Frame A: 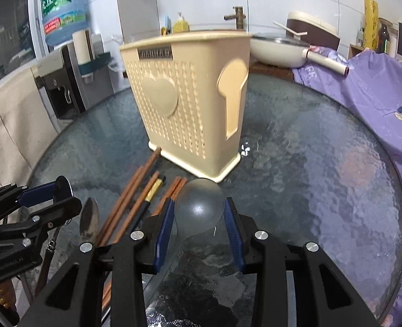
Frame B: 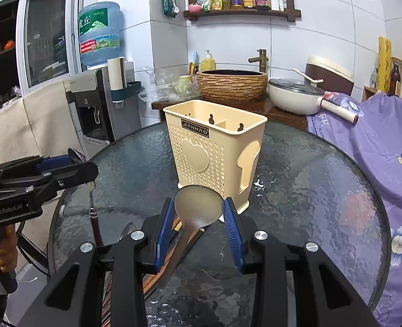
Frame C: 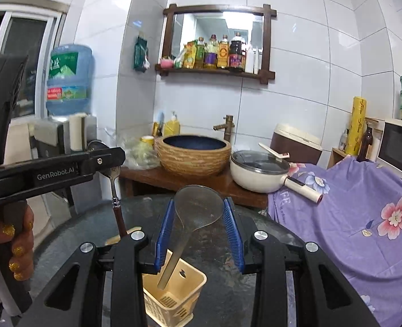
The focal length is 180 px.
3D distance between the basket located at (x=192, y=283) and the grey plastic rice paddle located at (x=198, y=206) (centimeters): 15.6
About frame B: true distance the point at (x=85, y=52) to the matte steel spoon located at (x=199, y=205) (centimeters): 103.5
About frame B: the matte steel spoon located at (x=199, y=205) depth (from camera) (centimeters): 13.4
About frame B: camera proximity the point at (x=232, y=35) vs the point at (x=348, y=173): point at (x=348, y=173)
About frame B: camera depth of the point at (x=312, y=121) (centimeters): 63.1
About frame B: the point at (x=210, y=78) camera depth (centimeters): 74.2
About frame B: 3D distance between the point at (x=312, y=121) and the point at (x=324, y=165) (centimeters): 36.0
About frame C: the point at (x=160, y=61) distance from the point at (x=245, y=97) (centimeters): 58.9
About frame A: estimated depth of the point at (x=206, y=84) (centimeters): 12.1
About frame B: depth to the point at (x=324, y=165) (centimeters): 37.0
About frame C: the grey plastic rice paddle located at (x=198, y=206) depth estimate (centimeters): 13.2
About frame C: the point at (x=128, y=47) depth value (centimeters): 73.9
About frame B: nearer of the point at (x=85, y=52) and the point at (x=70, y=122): point at (x=85, y=52)
